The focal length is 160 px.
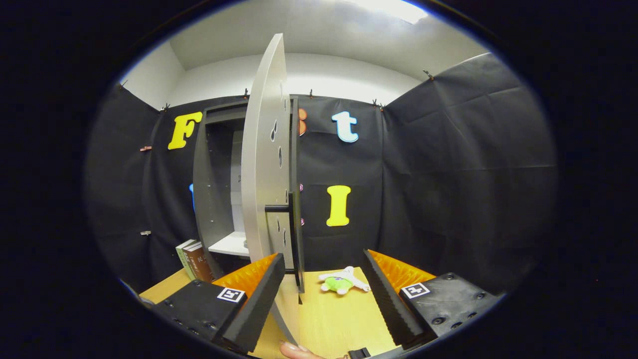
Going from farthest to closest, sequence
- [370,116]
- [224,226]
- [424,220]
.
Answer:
[370,116]
[424,220]
[224,226]

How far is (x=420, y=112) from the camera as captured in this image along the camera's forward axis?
2.687 feet

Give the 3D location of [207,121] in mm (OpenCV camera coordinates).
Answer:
(-451, -289, 479)

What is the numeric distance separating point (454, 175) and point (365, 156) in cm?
67.1

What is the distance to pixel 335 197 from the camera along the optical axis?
1.132 metres

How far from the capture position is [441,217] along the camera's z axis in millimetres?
765

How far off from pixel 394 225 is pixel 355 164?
23.95 inches

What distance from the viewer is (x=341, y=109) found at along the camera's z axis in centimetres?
113.9

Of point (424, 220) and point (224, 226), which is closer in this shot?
point (224, 226)

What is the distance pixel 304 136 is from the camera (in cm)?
108.4

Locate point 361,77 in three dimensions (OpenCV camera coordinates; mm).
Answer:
(380, -1208, 1212)

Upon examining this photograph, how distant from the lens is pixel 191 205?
0.822m

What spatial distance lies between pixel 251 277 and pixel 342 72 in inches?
67.30

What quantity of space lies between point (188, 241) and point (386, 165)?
4.662 feet

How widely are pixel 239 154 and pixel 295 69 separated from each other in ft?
3.497

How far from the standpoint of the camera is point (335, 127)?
44.48 inches

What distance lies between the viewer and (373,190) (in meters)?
1.190

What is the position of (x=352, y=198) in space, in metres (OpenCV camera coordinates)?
(0.218, 0.105, 1.160)

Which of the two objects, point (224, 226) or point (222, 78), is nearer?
point (224, 226)

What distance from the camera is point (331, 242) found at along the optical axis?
1.129m

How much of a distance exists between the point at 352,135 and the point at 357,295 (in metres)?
1.149

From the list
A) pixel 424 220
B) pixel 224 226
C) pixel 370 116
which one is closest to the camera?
pixel 224 226
